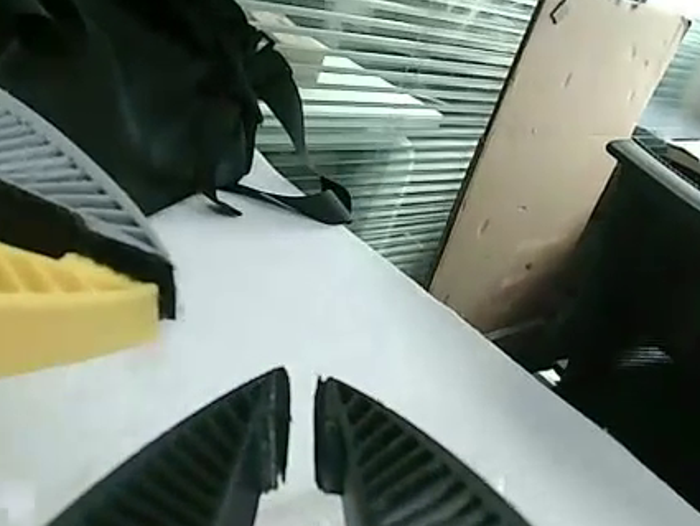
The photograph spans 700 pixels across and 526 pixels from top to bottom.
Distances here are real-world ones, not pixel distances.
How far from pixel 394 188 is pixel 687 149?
0.838 metres

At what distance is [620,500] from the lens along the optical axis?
51.6 cm

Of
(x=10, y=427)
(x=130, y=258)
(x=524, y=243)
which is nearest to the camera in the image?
(x=130, y=258)

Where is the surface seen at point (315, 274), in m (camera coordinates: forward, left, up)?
(0.663, 0.031, -0.010)

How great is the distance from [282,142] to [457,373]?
54.0cm

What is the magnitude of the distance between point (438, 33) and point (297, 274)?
55.7 cm

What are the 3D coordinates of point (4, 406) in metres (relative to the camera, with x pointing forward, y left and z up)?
(0.428, 0.200, -0.083)

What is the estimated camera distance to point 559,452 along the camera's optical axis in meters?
0.542

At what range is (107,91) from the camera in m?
0.603

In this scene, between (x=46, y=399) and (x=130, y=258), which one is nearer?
(x=130, y=258)

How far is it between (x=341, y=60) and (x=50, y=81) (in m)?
0.501

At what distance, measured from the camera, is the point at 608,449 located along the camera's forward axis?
562 millimetres

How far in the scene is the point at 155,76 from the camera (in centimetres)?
65.4

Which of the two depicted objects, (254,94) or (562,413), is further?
(254,94)

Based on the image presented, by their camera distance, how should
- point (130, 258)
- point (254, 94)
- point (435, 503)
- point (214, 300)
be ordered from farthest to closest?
point (254, 94) → point (214, 300) → point (130, 258) → point (435, 503)

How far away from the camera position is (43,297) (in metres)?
0.105

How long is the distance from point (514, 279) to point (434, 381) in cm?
100.1

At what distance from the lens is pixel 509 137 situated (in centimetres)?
124.2

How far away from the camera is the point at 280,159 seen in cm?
103.8

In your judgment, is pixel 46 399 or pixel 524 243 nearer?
pixel 46 399

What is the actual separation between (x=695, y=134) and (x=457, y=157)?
0.848m

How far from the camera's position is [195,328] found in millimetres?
544

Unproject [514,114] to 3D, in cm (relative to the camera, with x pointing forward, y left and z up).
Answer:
(121.7, -26.8, 24.1)
